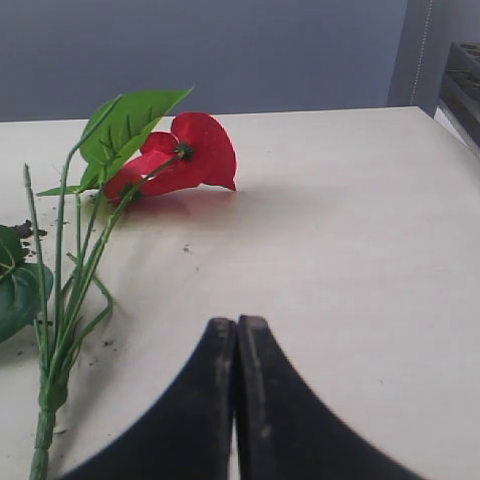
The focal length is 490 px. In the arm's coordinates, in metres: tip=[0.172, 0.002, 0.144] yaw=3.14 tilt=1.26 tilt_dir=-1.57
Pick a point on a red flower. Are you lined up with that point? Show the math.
Red flower: at (186, 155)
Where the gripper would land if it went straight down: below the picture
Gap right in the picture ≈ -0.047 m
Gap up in the picture ≈ 0.338 m
Picture right, in the arm's axes = (cos(yaw), sin(yaw)) = (cos(3.14), sin(3.14)) = (-1.000, 0.002)
Picture up, in the arm's axes = (-sin(yaw), cos(yaw)) = (-0.002, -1.000)
Move = gap right × picture right + gap up × picture up = -0.047 × (-1.000, 0.002) + 0.338 × (-0.002, -1.000) = (0.046, -0.338) m
Target = tip + move = (0.172, 0.002) + (0.046, -0.338) = (0.218, -0.336) m
Length of the move = √(0.046² + (-0.338)²) = 0.341 m
Lined up (within 0.02 m)? 0.341 ≥ 0.02, so no
